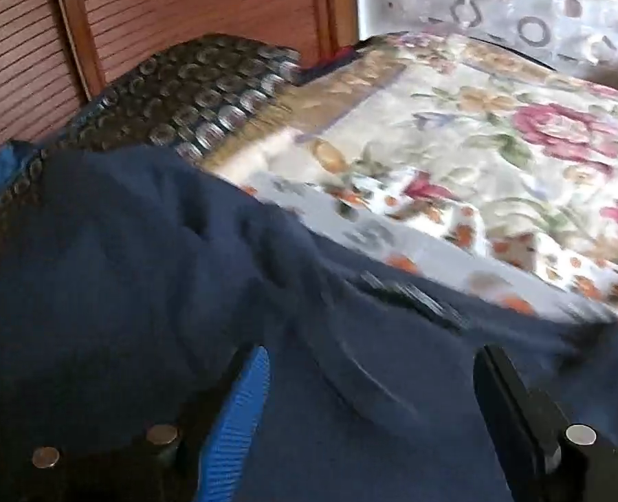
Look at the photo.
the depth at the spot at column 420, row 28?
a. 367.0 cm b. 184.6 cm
b
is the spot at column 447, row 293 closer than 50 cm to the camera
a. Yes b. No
a
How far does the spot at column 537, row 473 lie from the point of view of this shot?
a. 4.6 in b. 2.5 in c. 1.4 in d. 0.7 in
b
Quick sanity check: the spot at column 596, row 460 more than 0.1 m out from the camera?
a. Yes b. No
b
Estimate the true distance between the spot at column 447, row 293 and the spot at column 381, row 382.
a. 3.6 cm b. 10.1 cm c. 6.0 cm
c
